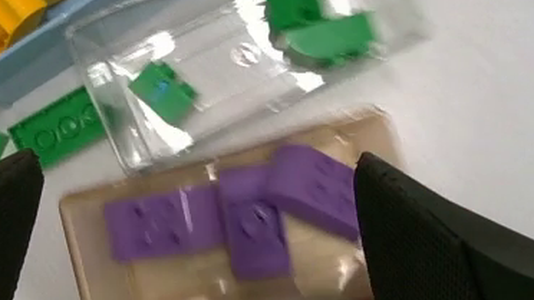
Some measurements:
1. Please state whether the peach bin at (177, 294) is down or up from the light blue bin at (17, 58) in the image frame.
down
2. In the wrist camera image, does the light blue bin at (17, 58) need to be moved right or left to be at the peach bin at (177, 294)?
right
